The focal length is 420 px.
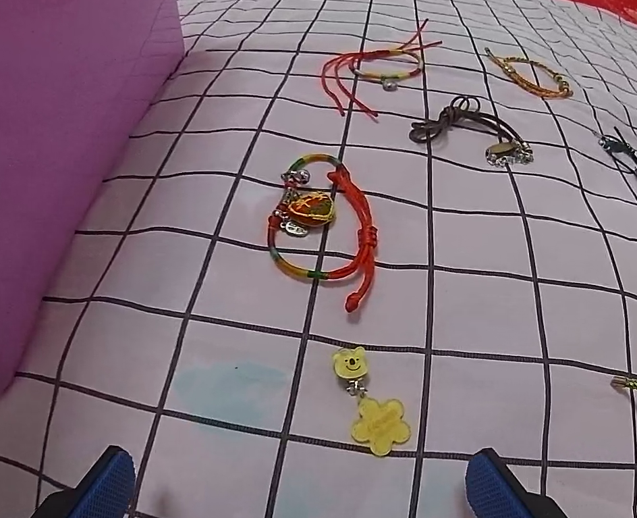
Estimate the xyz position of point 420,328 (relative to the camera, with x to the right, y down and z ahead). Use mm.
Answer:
(39, 26, 152)

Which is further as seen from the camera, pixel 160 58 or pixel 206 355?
pixel 160 58

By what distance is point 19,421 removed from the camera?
128 millimetres

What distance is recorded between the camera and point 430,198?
19.6 cm

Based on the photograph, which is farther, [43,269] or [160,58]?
[160,58]

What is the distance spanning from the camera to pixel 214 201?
19.2cm

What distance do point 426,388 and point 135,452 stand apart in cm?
10.7

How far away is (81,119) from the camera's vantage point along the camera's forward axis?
17.4 centimetres

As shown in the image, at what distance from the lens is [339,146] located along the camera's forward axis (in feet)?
0.719

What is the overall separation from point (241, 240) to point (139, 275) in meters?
0.048

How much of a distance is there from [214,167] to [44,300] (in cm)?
10.7

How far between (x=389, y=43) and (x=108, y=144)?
9.07 inches

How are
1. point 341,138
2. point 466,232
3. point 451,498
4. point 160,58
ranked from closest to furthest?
point 451,498 < point 466,232 < point 341,138 < point 160,58

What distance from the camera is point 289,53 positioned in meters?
0.292

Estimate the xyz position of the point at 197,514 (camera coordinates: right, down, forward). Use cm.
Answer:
(-4.0, 8.2, 11.2)

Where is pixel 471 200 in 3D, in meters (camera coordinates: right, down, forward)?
(0.075, -0.031, 0.195)

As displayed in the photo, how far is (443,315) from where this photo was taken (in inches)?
6.12

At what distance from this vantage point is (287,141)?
0.221m

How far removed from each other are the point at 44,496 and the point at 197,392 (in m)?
0.077

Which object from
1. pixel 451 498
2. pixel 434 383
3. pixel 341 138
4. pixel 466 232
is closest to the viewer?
pixel 451 498

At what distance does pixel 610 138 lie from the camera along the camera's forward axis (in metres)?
0.241

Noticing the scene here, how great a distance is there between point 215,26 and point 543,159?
0.305 m

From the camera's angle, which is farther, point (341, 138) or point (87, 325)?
point (341, 138)
